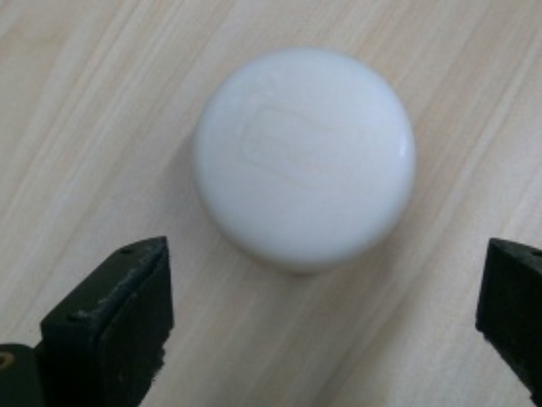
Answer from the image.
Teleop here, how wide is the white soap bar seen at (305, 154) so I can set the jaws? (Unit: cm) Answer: 6.0 cm
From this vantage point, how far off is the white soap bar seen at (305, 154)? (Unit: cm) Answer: 11.6 cm
